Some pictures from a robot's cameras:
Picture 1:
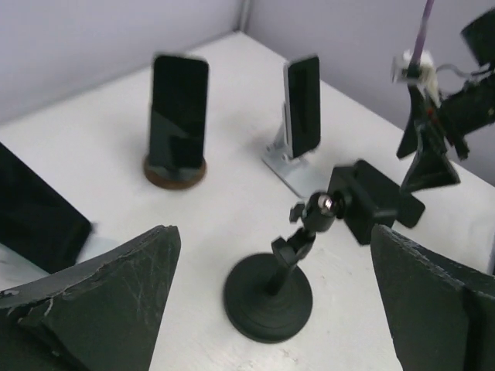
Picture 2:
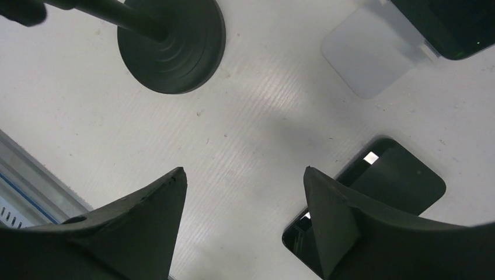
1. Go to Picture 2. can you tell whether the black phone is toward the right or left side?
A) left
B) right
B) right
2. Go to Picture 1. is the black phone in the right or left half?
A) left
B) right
A) left
